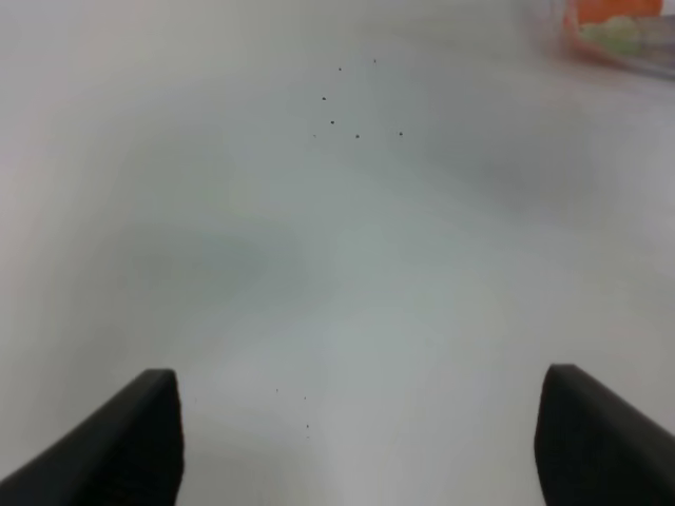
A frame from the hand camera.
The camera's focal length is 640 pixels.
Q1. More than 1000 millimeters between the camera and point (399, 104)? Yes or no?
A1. no

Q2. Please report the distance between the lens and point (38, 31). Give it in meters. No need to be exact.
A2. around 0.53 meters

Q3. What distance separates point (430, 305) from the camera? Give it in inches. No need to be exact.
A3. around 15 inches

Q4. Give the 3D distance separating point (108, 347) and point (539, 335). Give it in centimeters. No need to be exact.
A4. around 25 centimeters

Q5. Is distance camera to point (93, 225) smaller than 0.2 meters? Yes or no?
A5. no

